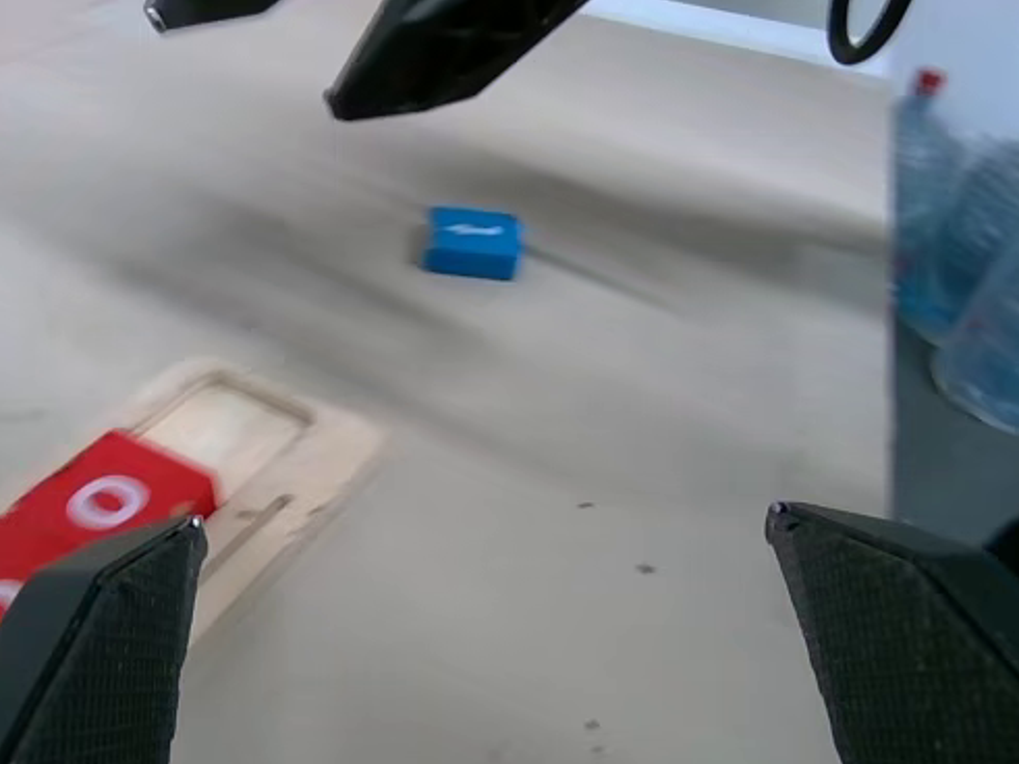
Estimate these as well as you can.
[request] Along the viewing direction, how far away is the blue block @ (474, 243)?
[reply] It's roughly 0.263m from the lens.
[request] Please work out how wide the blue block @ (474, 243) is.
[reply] Approximately 0.029m.
